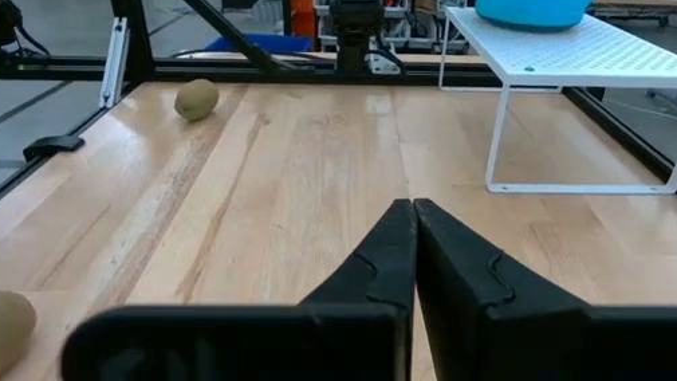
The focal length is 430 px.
- If air were blown at the white perforated stand located at (590, 57) from the outside inward toward the photo's middle, which way would the white perforated stand located at (590, 57) be pushed, right or left? Format: JSON
- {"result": "left"}
- If the camera pans steadily, which direction, right or left, keeps the kiwi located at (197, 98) in view the longest? Format: JSON
- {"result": "left"}
